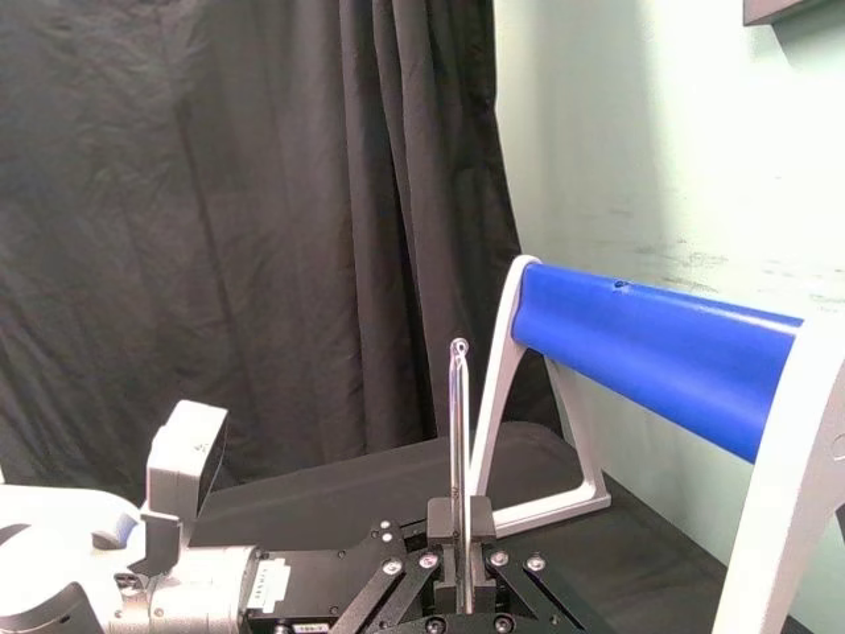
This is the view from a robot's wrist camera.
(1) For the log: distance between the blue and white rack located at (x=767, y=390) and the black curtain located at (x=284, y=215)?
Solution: 40.1 inches.
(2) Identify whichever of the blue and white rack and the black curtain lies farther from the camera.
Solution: The black curtain.
